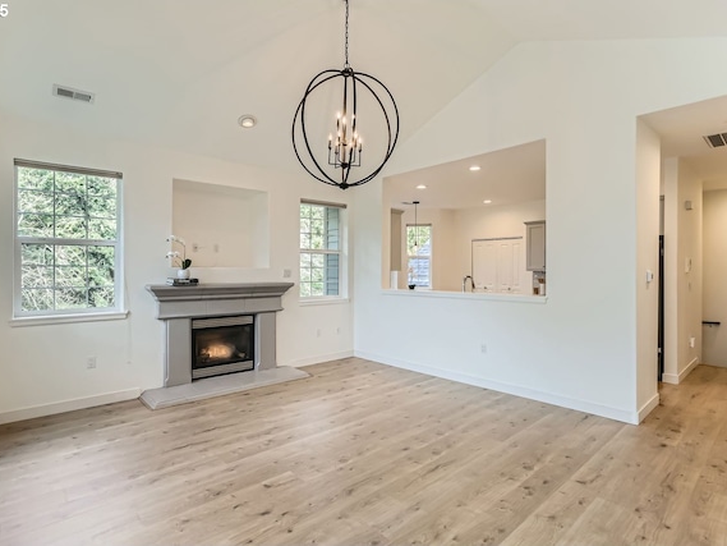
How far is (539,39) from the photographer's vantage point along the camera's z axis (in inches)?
157

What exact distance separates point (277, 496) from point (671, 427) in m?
3.31

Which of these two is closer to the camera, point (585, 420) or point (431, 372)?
point (585, 420)

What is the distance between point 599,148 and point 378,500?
136 inches

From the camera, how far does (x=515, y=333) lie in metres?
4.42

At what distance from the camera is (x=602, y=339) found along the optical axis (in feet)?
12.4

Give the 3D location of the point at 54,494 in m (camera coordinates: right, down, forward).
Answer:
(-1.85, 1.32, 2.45)

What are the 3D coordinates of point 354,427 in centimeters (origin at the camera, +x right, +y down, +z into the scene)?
(-8, 131, 352)

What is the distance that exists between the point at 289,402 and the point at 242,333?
1.41 metres

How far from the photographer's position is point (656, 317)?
4.13 metres

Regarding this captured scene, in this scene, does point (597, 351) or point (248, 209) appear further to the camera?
point (248, 209)

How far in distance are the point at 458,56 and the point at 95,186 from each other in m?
3.91

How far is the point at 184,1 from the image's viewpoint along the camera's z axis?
3020 millimetres

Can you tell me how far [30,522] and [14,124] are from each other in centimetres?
327

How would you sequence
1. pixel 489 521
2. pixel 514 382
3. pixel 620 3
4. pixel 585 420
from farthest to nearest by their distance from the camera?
pixel 514 382, pixel 585 420, pixel 620 3, pixel 489 521

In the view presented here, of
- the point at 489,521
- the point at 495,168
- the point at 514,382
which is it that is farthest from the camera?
the point at 495,168

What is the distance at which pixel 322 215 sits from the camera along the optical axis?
20.5 feet

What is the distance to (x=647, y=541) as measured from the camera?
2.05 m

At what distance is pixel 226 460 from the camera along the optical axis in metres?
2.89

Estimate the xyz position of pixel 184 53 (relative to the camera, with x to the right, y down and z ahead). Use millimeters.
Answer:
(-1510, -1854, 3469)

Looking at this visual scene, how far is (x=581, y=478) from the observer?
2.66 m

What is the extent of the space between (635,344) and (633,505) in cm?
164

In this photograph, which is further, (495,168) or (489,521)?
(495,168)
